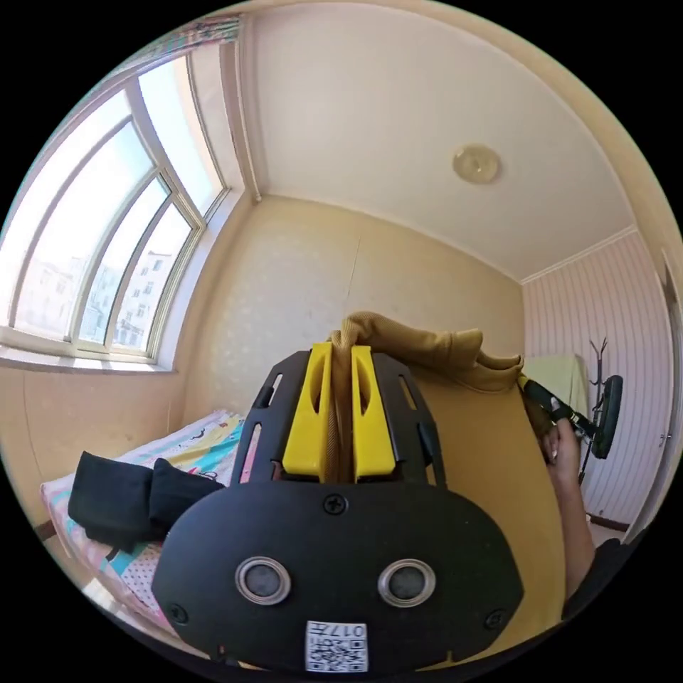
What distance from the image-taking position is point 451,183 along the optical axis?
1.44 metres

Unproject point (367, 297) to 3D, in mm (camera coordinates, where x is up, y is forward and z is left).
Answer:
(565, 2120, -259)

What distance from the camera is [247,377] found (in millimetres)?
1948

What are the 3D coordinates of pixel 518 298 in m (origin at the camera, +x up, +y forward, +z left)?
(0.762, 2.274, -2.629)

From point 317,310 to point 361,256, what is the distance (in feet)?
2.68

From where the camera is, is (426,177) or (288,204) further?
(288,204)

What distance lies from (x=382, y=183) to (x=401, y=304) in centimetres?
139.8

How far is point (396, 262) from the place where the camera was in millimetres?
2180

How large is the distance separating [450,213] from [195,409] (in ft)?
12.10

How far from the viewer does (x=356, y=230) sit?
2.19m

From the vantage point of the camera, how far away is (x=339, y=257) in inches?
84.41

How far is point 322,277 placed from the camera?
6.923 ft

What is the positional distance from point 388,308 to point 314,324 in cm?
81.3

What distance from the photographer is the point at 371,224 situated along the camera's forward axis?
7.247 feet

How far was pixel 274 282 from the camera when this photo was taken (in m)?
2.07

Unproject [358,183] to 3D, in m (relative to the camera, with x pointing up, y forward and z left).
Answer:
(1.875, 1.810, -0.166)

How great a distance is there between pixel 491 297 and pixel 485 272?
357 millimetres

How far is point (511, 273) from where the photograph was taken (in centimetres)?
225.0

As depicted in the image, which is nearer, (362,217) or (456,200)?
(456,200)

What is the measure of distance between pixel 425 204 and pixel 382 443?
2604 millimetres

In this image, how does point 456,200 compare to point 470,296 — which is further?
point 470,296
